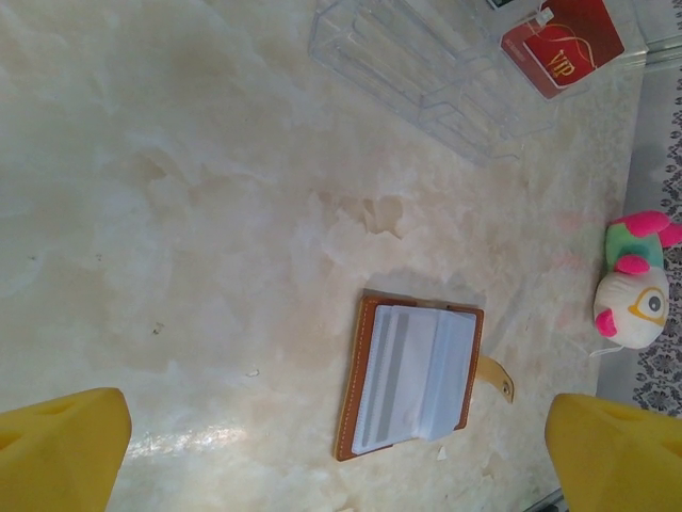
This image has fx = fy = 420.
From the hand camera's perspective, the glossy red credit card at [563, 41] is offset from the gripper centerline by 0.081 m up.
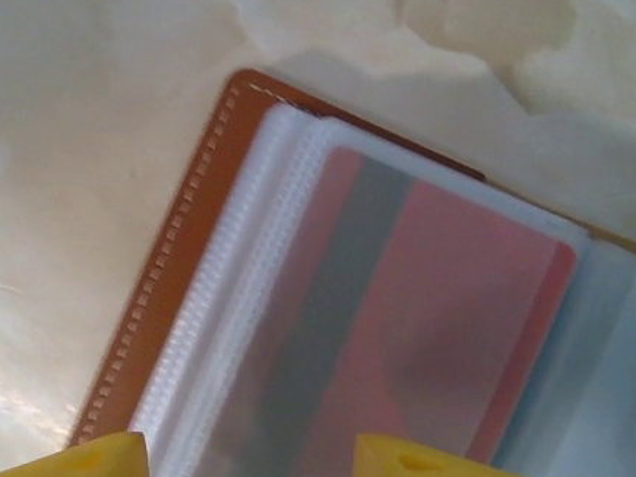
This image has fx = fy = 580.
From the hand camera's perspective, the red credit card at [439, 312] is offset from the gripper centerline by 0.012 m up.
